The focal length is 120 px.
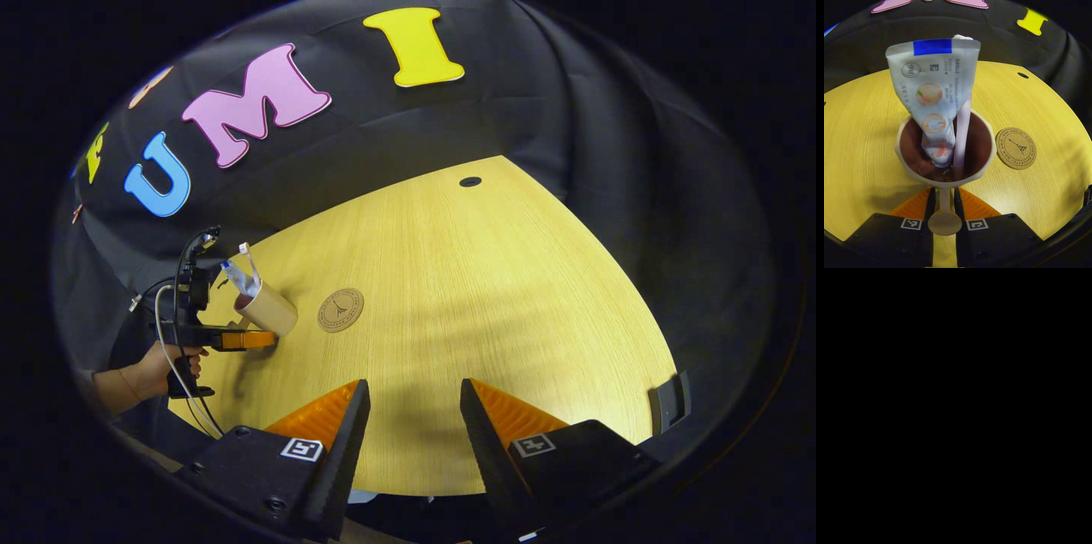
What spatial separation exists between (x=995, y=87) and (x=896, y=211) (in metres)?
0.364

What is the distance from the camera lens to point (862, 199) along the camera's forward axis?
0.115 metres

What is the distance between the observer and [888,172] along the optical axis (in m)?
0.152

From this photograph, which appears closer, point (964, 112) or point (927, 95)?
point (927, 95)

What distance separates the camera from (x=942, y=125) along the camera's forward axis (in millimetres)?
80

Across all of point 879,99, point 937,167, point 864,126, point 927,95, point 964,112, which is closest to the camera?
point 927,95

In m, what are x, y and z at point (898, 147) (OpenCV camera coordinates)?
(-0.044, 0.012, 0.080)

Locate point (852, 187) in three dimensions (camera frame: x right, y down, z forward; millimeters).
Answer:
(-176, 103, 122)

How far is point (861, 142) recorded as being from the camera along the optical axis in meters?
0.170

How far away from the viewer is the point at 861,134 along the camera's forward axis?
18.0 centimetres

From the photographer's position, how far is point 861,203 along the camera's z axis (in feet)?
0.362

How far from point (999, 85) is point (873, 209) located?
44.4 cm

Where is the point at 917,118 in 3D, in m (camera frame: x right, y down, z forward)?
(-0.026, -0.011, 0.073)

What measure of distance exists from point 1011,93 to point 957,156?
0.961 feet

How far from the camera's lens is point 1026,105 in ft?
0.923

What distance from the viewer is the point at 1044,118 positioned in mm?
263

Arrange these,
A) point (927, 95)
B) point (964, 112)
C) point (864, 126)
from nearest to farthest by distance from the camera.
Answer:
point (927, 95) → point (964, 112) → point (864, 126)

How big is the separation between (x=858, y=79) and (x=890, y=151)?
15.90 inches

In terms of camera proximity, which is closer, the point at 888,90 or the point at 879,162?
the point at 879,162

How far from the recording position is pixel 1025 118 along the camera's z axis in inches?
9.87

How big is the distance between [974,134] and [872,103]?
26.2 centimetres

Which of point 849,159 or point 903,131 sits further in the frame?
point 849,159

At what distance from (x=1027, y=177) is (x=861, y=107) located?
40.0cm
